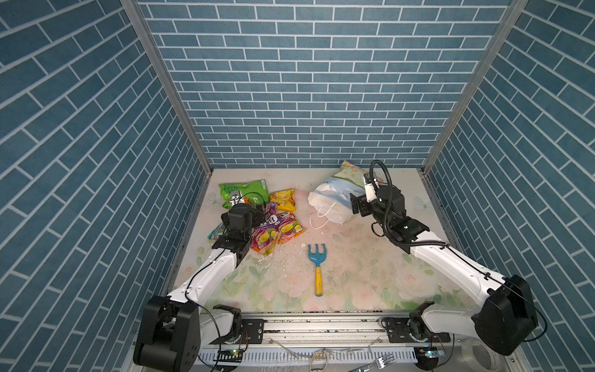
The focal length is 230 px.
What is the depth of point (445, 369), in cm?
68.5
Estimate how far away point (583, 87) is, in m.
0.557
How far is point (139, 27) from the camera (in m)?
0.759
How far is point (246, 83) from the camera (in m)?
0.928
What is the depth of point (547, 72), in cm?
63.7
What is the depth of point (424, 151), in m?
1.198
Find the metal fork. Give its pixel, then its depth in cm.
(384, 361), 68.9 cm
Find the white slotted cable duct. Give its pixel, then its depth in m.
(279, 355), 0.714 m
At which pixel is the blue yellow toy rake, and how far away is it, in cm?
(318, 258), 89.8 cm
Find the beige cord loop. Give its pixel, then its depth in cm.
(321, 370), 66.8 cm
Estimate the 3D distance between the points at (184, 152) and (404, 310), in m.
1.137
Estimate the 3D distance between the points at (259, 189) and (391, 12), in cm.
85.0
